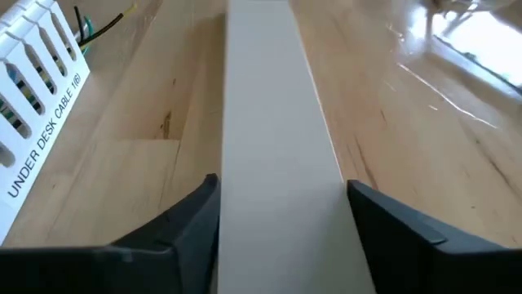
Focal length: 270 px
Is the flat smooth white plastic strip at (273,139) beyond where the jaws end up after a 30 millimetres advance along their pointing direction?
Nope.
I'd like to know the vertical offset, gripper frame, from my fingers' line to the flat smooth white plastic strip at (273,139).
Up by 18 millimetres.
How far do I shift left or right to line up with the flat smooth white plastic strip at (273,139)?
Left by 5 millimetres.
